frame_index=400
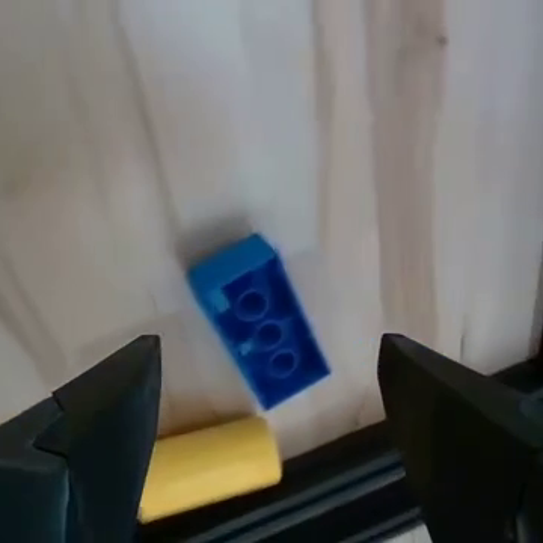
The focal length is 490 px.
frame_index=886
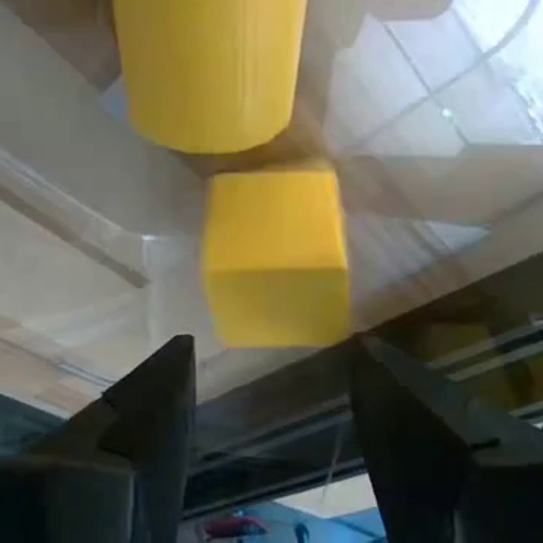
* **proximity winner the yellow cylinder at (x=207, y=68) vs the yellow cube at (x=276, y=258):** The yellow cylinder
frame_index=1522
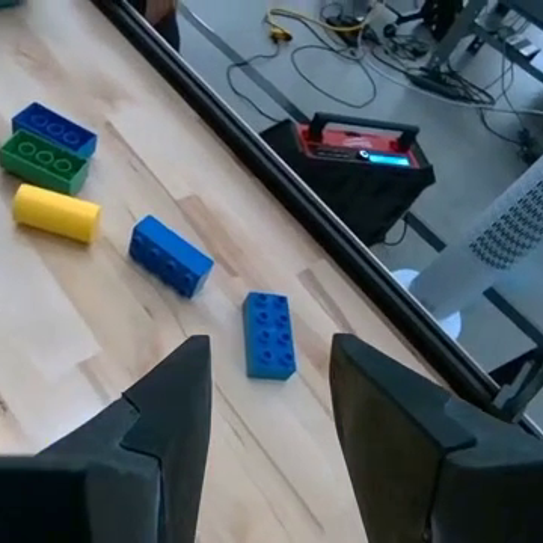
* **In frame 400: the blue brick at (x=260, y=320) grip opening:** 1.3 inches
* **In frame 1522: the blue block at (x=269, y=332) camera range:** 14.3 inches
